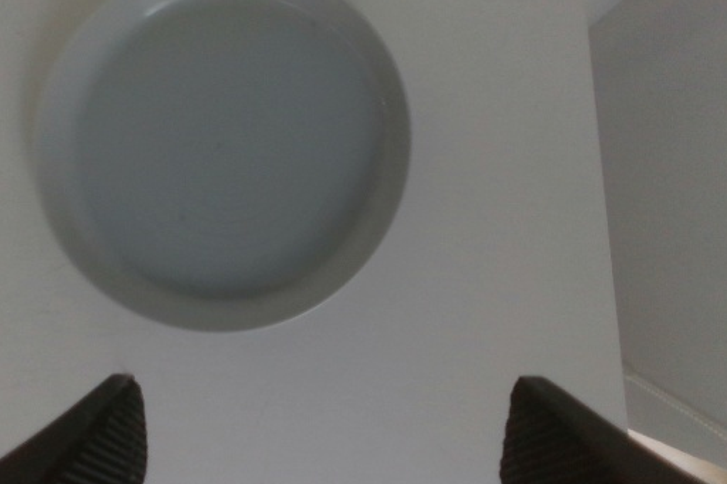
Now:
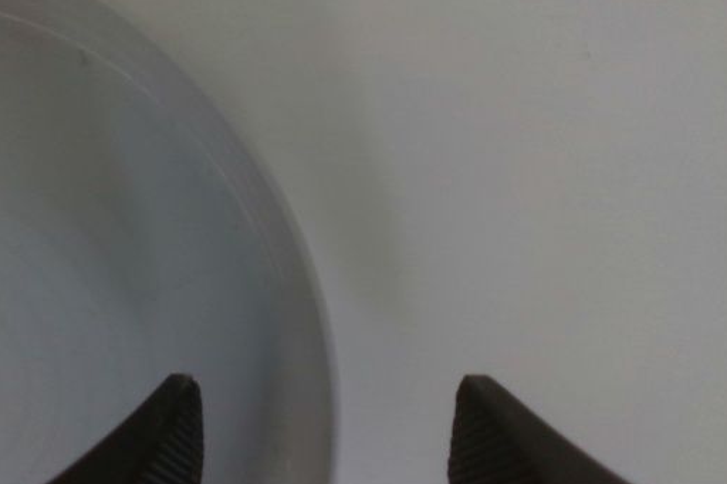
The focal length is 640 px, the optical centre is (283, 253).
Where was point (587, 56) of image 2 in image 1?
[498, 50]
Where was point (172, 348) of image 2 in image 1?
[323, 157]
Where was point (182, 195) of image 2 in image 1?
[332, 92]
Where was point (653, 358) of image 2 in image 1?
[523, 170]
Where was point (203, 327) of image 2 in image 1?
[337, 148]
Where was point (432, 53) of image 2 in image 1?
[438, 44]
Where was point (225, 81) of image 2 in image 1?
[355, 47]
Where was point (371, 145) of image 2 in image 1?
[413, 77]
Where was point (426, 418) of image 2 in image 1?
[431, 192]
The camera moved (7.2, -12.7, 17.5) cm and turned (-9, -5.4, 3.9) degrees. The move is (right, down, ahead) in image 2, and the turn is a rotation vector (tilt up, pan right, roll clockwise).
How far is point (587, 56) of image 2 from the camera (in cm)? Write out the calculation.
Match in image 1: (498, 50)
Lens distortion: small
With the camera's turn undone = (498, 50) rotated by (9, 5.4, -3.9) degrees = (566, -96)
Parallax in y = -96 - 56 = -152 px
Pixels from centre = -96 - 253 = -349 px
Depth = (focal length * move down - pixels from centre * move ahead) / parallax = (640 * (-12.7) - (-349) * 17.5) / (-152) = (-8128 - (-6107.5)) / (-152) = -2020.5 / (-152) = 13.3 cm
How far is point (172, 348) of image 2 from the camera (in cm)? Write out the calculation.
Match in image 1: (323, 157)
Lens distortion: small
With the camera's turn undone = (323, 157) rotated by (9, 5.4, -3.9) degrees = (376, 44)
Parallax in y = 44 - 348 = -304 px
Pixels from centre = 44 - 253 = -209 px
Depth = (focal length * move down - pixels from centre * move ahead) / parallax = (640 * (-12.7) - (-209) * 17.5) / (-304) = (-8128 - (-3657.5)) / (-304) = -4470.5 / (-304) = 14.7 cm
